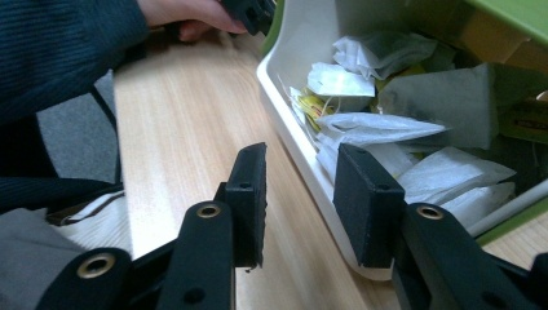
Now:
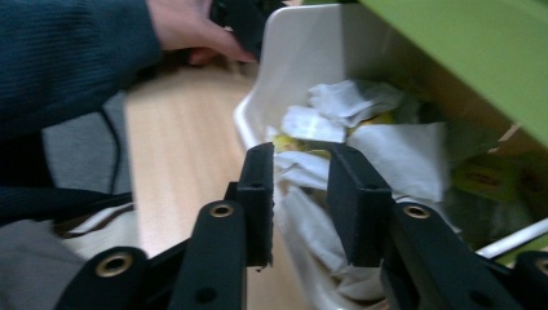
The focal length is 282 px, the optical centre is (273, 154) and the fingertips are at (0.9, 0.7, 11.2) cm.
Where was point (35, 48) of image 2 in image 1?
[11, 27]
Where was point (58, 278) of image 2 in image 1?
[50, 264]
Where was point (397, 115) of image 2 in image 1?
[429, 66]
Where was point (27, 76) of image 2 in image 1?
[7, 58]
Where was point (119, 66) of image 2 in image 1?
[102, 44]
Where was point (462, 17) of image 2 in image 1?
out of view
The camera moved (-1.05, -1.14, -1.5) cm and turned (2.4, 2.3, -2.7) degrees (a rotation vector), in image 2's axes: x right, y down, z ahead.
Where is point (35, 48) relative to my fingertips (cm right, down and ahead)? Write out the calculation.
Same point in image 1: (11, 27)
Lens distortion: small
Without the rotation = (11, 27) rotated by (-2.4, -2.3, 2.7) degrees = (1, 24)
Parallax in x = 1 - 35 = -34 px
Pixels from centre = 1 - 273 = -272 px
Depth = (focal length × move right - pixels from centre × move ahead) / parallax = (282 × (-1.05) - (-272) × (-1.5)) / (-34) = (-296.1 - 408) / (-34) = -704.1 / (-34) = 20.7 cm
Right of the camera ≈ -17.7 cm
Down from the camera ≈ -7.9 cm
From the fingertips = (right, down, depth) - fingertips = (-17.7, -7.9, 20.7) - (0.9, 0.7, 11.2) = (-18.6, -8.6, 9.5) cm
If I closed now, would that point be between the fingertips? no
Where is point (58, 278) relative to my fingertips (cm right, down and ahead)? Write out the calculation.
Same point in image 1: (50, 264)
Lens distortion: small
Without the rotation = (50, 264) rotated by (-2.4, -2.3, 2.7) degrees = (21, 270)
Parallax in x = 21 - 58 = -37 px
Pixels from centre = 21 - 273 = -252 px
Depth = (focal length × move right - pixels from centre × move ahead) / parallax = (282 × (-1.05) - (-252) × (-1.5)) / (-37) = (-296.1 - 378) / (-37) = -674.1 / (-37) = 18.2 cm
Right of the camera ≈ -14.0 cm
Down from the camera ≈ 8.1 cm
From the fingertips = (right, down, depth) - fingertips = (-14.0, 8.1, 18.2) - (0.9, 0.7, 11.2) = (-14.9, 7.4, 7.0) cm
If I closed now, would that point be between the fingertips? no
